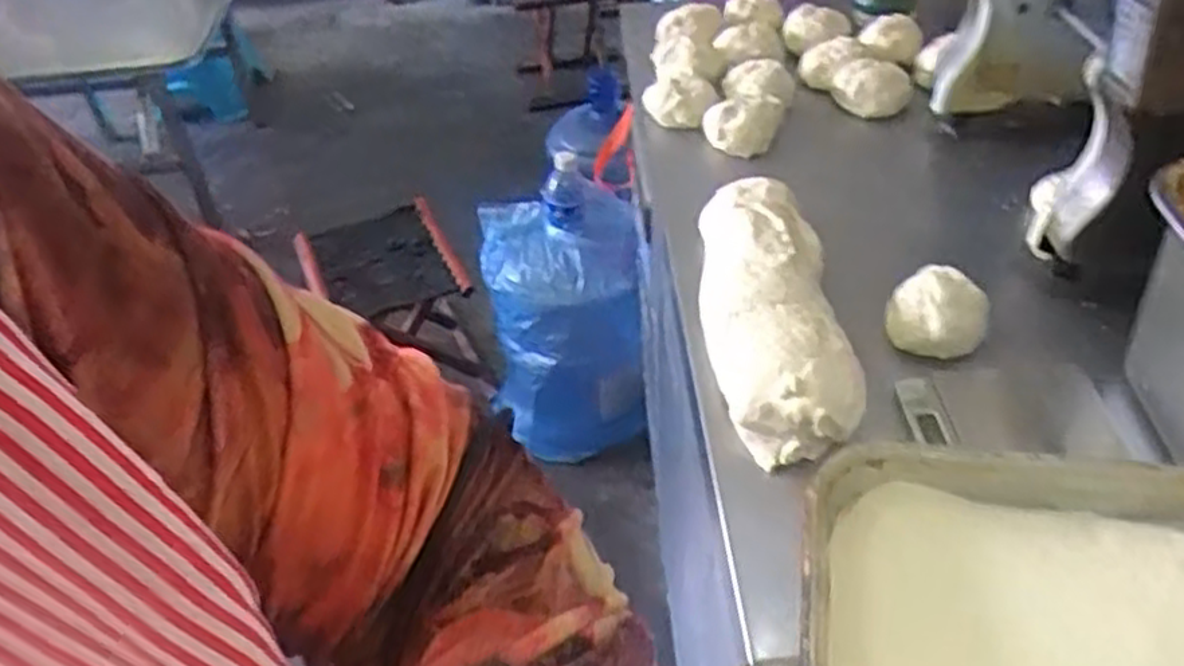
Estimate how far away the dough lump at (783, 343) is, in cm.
69.4
